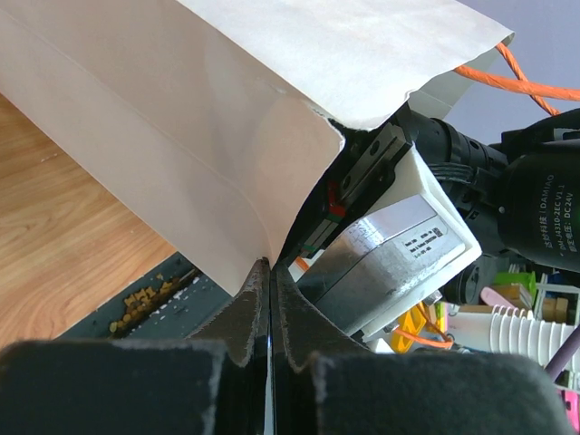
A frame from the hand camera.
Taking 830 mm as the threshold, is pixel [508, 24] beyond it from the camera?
Nope

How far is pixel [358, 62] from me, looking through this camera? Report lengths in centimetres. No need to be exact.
12 cm.

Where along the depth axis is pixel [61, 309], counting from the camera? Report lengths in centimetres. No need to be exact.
I'd say 28 cm.

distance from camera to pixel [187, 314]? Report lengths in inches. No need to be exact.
Its depth is about 15 in.

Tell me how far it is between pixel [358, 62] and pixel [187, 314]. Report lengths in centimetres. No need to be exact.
Looks like 31 cm.

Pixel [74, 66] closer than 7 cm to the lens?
Nope

